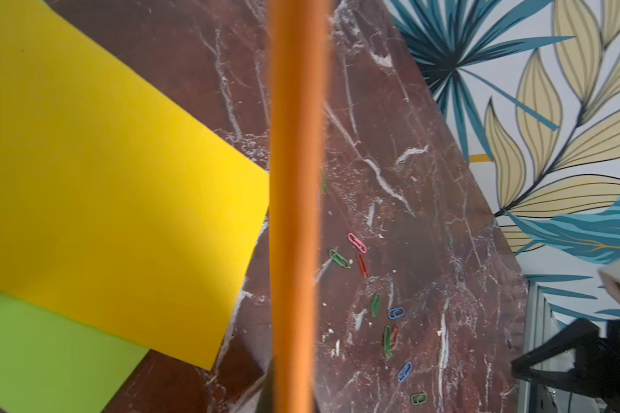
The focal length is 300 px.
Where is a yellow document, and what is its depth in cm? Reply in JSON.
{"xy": [39, 175], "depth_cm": 16.9}
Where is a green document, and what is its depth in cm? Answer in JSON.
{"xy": [41, 364], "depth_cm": 14.9}
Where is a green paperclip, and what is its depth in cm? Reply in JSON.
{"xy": [335, 256], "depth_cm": 29.8}
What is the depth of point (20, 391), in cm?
14.2
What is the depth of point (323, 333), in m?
0.262
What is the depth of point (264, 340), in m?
0.227
